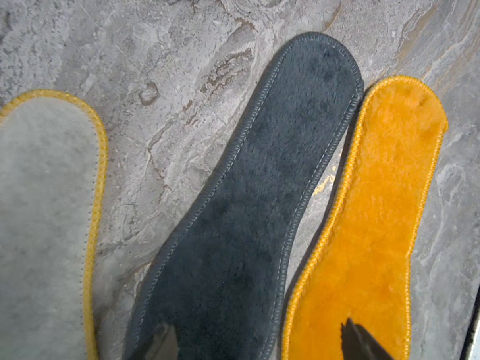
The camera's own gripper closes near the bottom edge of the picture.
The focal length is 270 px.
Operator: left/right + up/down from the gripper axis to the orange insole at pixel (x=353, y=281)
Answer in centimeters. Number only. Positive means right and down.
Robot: 5.7, 3.4
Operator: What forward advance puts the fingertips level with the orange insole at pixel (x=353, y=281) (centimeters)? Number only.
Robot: 6.1
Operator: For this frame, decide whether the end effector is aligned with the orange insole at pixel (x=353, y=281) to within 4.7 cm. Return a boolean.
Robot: False
